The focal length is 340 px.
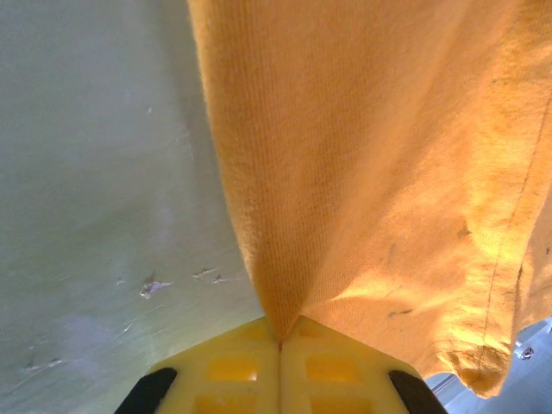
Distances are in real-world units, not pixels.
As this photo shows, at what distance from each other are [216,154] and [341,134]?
2.6 cm

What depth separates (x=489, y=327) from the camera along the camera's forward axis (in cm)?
13.2

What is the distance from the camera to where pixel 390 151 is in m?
0.08

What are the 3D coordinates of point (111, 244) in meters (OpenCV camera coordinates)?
(-0.029, 0.007, 0.060)

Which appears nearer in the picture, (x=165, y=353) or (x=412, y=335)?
(x=165, y=353)

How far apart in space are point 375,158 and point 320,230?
0.02m

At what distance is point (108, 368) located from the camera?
0.236ft

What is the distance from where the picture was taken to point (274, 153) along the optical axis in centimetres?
6.6

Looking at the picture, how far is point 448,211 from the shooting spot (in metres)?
0.11

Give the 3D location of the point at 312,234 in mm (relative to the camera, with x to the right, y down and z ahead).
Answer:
(8, 6, 78)

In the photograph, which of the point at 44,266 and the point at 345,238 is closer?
the point at 44,266

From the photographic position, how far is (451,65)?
80 millimetres

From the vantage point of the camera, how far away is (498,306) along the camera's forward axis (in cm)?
12.8

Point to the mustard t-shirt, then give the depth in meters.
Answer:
[379,172], 0.083 meters

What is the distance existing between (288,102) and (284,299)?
4.8 cm

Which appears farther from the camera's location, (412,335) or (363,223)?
(412,335)

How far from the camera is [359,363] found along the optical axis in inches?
2.62

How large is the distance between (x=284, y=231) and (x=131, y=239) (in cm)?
3.1
